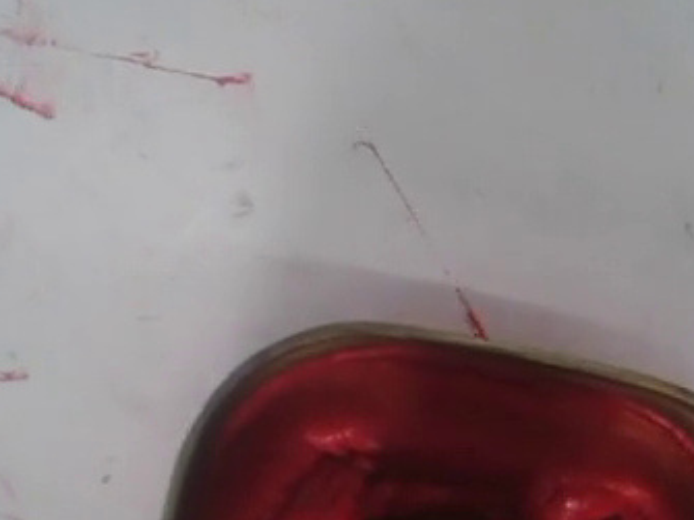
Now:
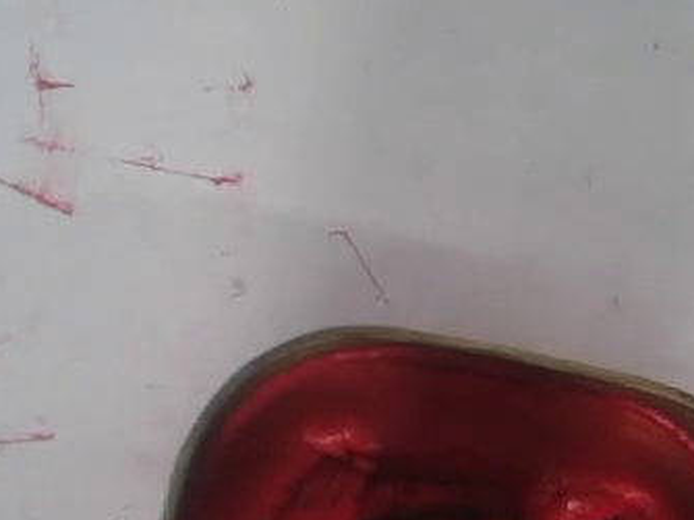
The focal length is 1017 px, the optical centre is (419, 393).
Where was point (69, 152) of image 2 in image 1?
[50, 46]
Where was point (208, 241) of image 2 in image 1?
[210, 151]
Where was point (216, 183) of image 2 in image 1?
[220, 83]
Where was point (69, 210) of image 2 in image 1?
[48, 113]
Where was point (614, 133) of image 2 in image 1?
[687, 31]
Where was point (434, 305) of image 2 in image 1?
[474, 229]
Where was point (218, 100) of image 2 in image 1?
out of view
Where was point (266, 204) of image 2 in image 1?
[278, 109]
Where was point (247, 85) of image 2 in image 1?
out of view
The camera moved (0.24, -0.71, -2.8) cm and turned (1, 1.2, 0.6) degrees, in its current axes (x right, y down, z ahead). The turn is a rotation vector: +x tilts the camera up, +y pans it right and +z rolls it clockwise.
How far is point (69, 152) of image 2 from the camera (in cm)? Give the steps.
Match in image 1: (50, 46)
Lens distortion: small
Corrected for the turn = (50, 46) rotated by (-1, -1.2, -0.6) degrees = (24, 67)
Disparity in y = 67 - 152 = -85 px
Pixels from centre = 67 - 393 = -326 px
Depth = (focal length · move down - pixels from centre · move ahead) / disparity = (1017 · (-0.71) - (-326) · (-2.8)) / (-85) = (-722.07 - 912.8) / (-85) = -1634.87 / (-85) = 19.2 cm
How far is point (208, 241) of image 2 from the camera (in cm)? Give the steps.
Match in image 1: (210, 151)
Lens distortion: small
Corrected for the turn = (210, 151) rotated by (-1, -1.2, -0.6) degrees = (186, 171)
Disparity in y = 171 - 241 = -70 px
Pixels from centre = 171 - 393 = -222 px
Depth = (focal length · move down - pixels from centre · move ahead) / disparity = (1017 · (-0.71) - (-222) · (-2.8)) / (-70) = (-722.07 - 621.6) / (-70) = -1343.67 / (-70) = 19.2 cm
